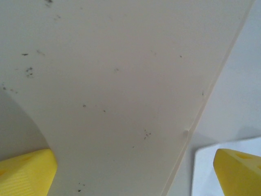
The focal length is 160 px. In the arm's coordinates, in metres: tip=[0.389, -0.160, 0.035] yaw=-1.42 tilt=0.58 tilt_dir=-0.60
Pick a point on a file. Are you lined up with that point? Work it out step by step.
File: pixel (206, 171)
Where the gripper would land: (123, 148)
Gap right in the image ≈ 0.078 m
Gap up in the image ≈ -0.033 m
Image right, in the arm's axes = (cos(yaw), sin(yaw)) = (cos(-1.42), sin(-1.42)) = (0.150, -0.989)
Image up, in the arm's axes = (-sin(yaw), cos(yaw)) = (0.989, 0.150)
Move = gap right × image right + gap up × image up = 0.078 × (0.150, -0.989) + (-0.033) × (0.989, 0.150) = (-0.021, -0.082) m
New position = tip + move = (0.389, -0.160) + (-0.021, -0.082) = (0.368, -0.242) m
Distance to move = √((-0.021)² + (-0.082)²) = 0.085 m
Lined up (within 0.02 m)? 0.085 ≥ 0.02, so no
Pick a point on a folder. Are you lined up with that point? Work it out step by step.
Folder: pixel (114, 81)
Where the gripper would land: (123, 148)
Gap right in the image ≈ -0.006 m
Gap up in the image ≈ 0.045 m
Image right, in the arm's axes = (cos(yaw), sin(yaw)) = (cos(-1.42), sin(-1.42)) = (0.150, -0.989)
Image up, in the arm's axes = (-sin(yaw), cos(yaw)) = (0.989, 0.150)
Move = gap right × image right + gap up × image up = -0.006 × (0.150, -0.989) + 0.045 × (0.989, 0.150) = (0.044, 0.013) m
New position = tip + move = (0.389, -0.160) + (0.044, 0.013) = (0.433, -0.147) m
Distance to move = √(0.044² + 0.013²) = 0.046 m
Lined up (within 0.02 m)? 0.046 ≥ 0.02, so no
